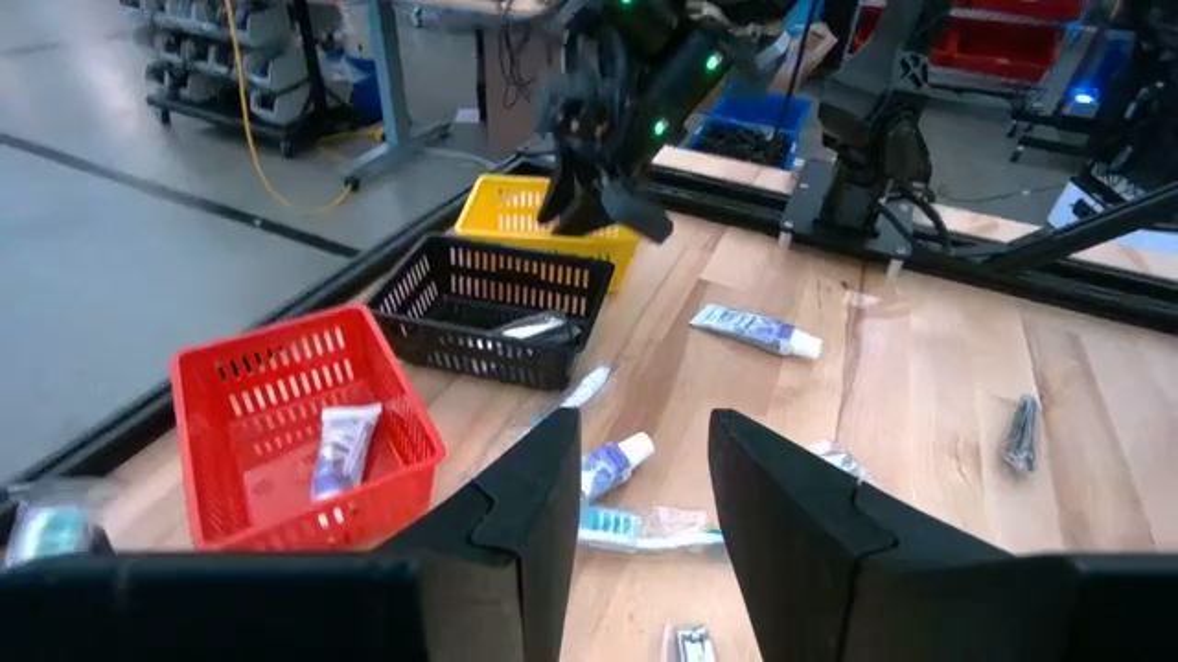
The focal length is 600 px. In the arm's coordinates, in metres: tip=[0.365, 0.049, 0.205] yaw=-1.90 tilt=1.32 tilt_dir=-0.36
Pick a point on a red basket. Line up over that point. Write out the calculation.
Red basket: pixel (260, 379)
Spot straight below the gripper: below the picture
Offset right in the picture ≈ -0.204 m
Offset up in the picture ≈ 0.211 m
Picture right, in the arm's axes = (cos(yaw), sin(yaw)) = (cos(-1.90), sin(-1.90)) = (-0.323, -0.946)
Picture up, in the arm's axes = (-sin(yaw), cos(yaw)) = (0.946, -0.323)
Move = offset right · picture right + offset up · picture up = -0.204 · (-0.323, -0.946) + 0.211 · (0.946, -0.323) = (0.265, 0.125) m
Target = tip + move = (0.365, 0.049) + (0.265, 0.125) = (0.630, 0.174) m
Distance to move = √(0.265² + 0.125²) = 0.293 m
Lined up already (within 0.02 m)? 0.293 ≥ 0.02, so no
